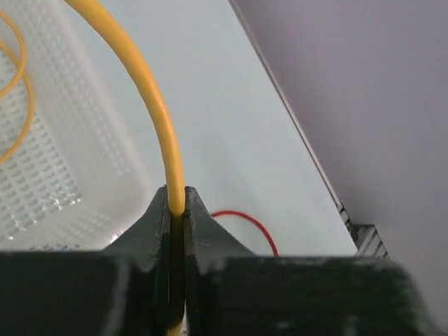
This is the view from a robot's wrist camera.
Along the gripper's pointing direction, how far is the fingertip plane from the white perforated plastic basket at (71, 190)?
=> Estimated 0.141 m.
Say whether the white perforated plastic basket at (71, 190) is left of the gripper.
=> yes
